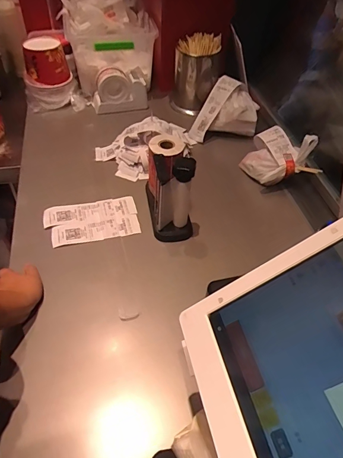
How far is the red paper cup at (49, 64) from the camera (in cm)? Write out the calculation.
Edge pixels: (47, 36), (47, 86)
Actual size ~ 13.9 cm
Apparent size = 86 - 36 = 50 px
Focal length ~ 350 px
Depth = focal length * actual size / apparent size = 350 * 13.9 / 50 = 97.3 cm
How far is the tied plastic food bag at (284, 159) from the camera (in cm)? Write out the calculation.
Edge pixels: (241, 170), (321, 170)
Actual size ~ 18.3 cm
Apparent size = 321 - 241 = 80 px
Depth = focal length * actual size / apparent size = 350 * 18.3 / 80 = 80.1 cm
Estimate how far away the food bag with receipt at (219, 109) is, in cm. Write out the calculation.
Edge pixels: (189, 130), (255, 130)
Actual size ~ 17.7 cm
Apparent size = 255 - 189 = 66 px
Depth = focal length * actual size / apparent size = 350 * 17.7 / 66 = 93.9 cm
